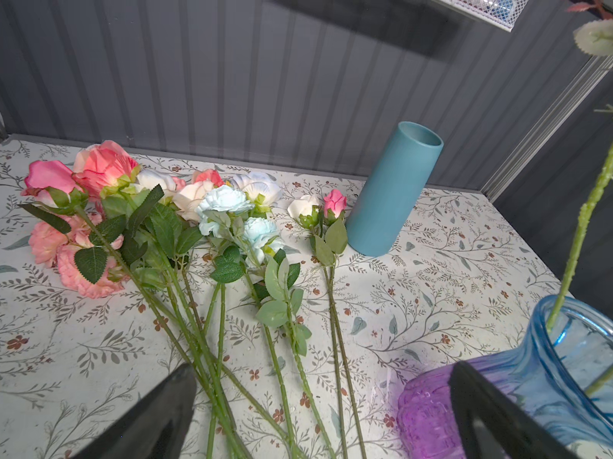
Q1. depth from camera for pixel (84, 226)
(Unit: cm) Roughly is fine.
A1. 33

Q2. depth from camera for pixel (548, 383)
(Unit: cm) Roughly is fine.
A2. 16

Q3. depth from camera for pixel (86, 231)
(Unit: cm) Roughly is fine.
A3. 33

